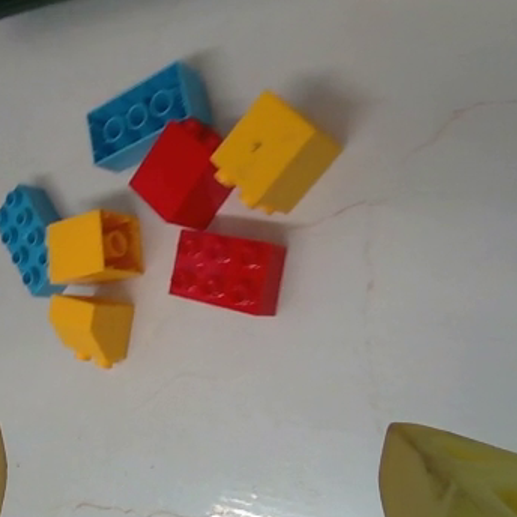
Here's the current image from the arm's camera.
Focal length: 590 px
<question>For grasp planning: is the width of the red lego at <229, 272> more than 0.075 meters? Return a boolean.</question>
<answer>false</answer>
<question>Is the red lego at <229, 272> to the right of the blue lego at <130, 122> or to the left of it, in the image?</question>
<answer>right</answer>
<question>In the frame, which way do you look from the red lego at <229, 272> to find the blue lego at <130, 122>: down or up?</question>
<answer>up</answer>
